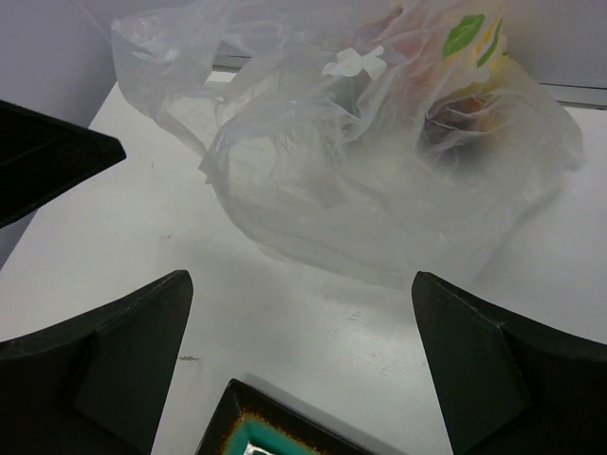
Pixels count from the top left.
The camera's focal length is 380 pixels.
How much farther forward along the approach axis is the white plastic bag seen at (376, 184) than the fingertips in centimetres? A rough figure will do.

22

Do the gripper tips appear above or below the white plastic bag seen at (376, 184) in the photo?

below

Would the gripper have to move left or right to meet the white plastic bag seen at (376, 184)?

right

